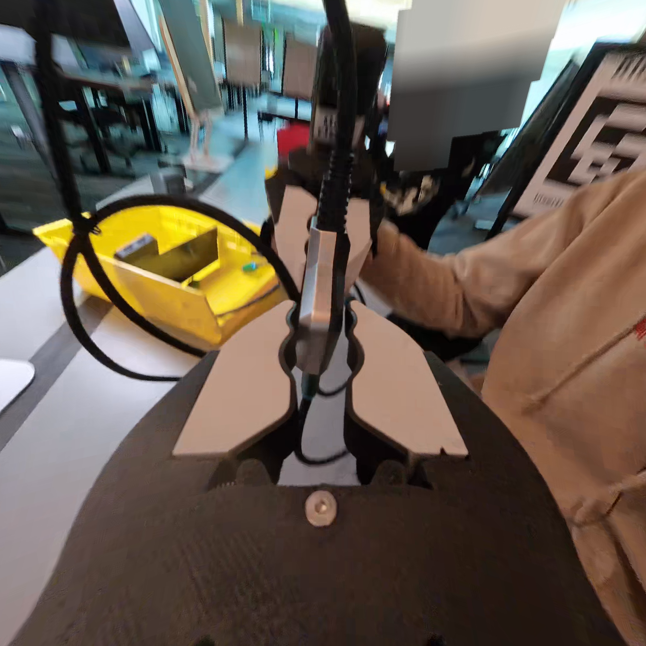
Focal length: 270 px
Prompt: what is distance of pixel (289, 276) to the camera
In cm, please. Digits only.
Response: 16.7

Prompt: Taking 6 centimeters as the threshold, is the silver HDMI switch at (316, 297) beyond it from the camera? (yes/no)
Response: Yes.

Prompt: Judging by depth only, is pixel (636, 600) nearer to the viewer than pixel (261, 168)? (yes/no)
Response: Yes.

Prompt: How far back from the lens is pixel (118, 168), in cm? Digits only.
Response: 284.7

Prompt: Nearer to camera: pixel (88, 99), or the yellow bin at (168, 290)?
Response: yellow bin at (168, 290)

